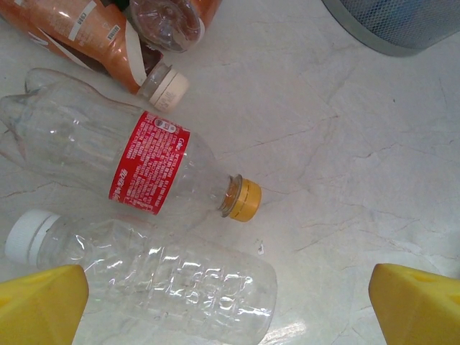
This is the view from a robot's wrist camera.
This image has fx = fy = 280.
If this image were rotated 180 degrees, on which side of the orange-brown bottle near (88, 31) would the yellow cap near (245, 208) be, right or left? left
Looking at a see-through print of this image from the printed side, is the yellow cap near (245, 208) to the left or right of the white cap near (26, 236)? right
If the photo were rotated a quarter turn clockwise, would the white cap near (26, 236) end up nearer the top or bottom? top
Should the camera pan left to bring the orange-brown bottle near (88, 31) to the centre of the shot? yes
